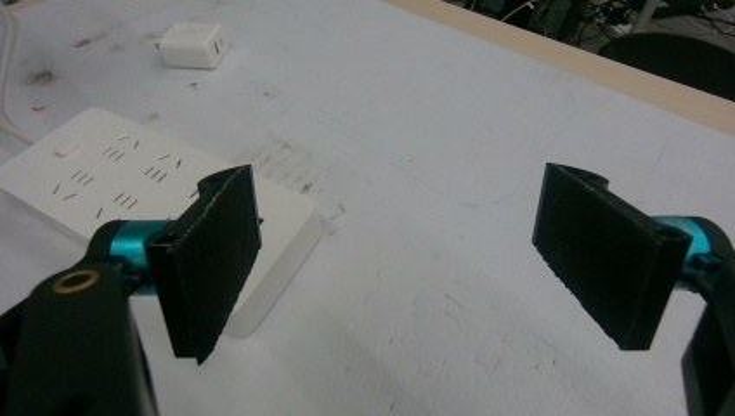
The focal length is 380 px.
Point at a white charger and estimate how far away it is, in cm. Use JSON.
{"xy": [195, 42], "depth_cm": 35.7}
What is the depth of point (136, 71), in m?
0.376
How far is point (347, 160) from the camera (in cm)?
29.2
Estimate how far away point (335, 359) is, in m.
0.202
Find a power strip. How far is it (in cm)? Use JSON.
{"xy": [106, 170], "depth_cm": 25.3}
